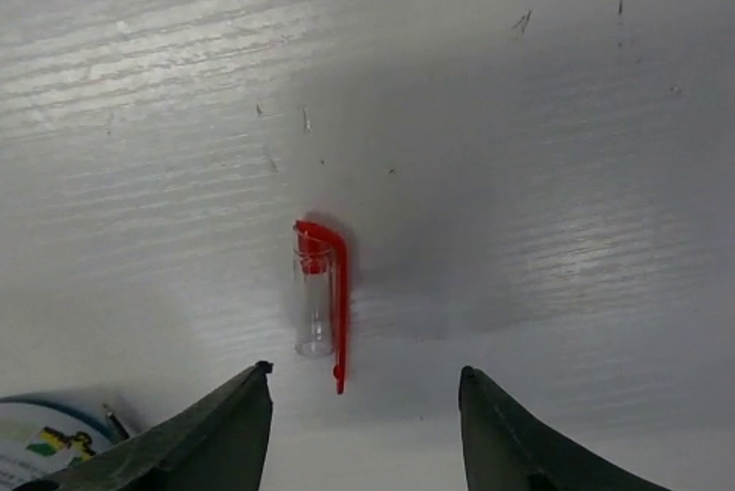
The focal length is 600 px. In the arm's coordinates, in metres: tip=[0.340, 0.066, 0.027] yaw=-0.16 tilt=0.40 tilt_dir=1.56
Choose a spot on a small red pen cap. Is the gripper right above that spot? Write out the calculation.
Small red pen cap: pixel (320, 303)
Going straight down, the gripper lands at: (370, 342)
Error right in the picture: about -0.014 m
Error up in the picture: about 0.012 m
Picture right, in the arm's axes = (cos(yaw), sin(yaw)) = (cos(-0.16), sin(-0.16)) = (0.987, -0.159)
Picture up, in the arm's axes = (-sin(yaw), cos(yaw)) = (0.159, 0.987)
Move = error right * picture right + error up * picture up = -0.014 * (0.987, -0.159) + 0.012 * (0.159, 0.987) = (-0.012, 0.014) m
Target = tip + move = (0.340, 0.066) + (-0.012, 0.014) = (0.328, 0.080) m
Distance to move = sqrt((-0.012)^2 + 0.014^2) = 0.018 m
Lined up (within 0.02 m)? 0.018 < 0.02, so yes
